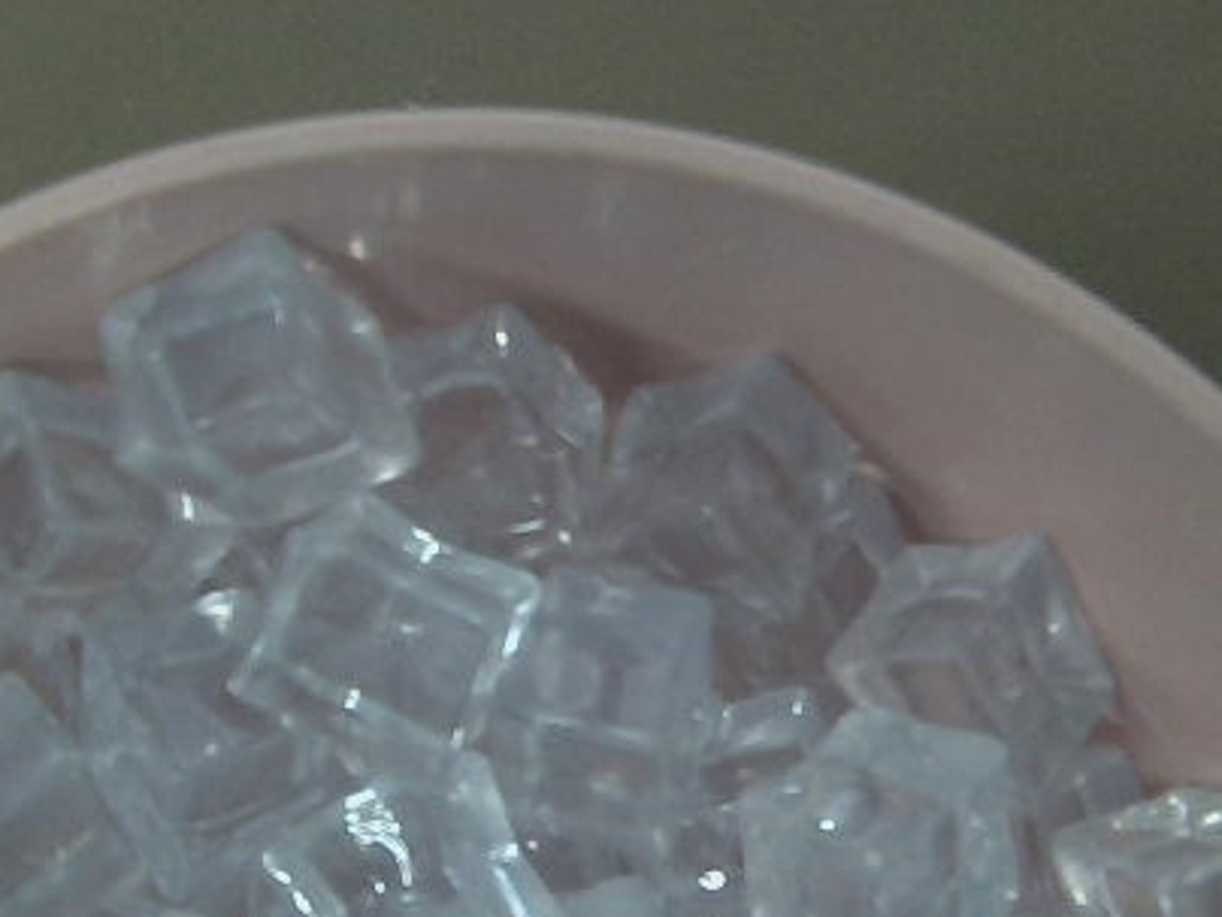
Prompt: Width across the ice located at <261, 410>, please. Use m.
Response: 0.029

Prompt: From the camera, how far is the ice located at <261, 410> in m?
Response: 0.144

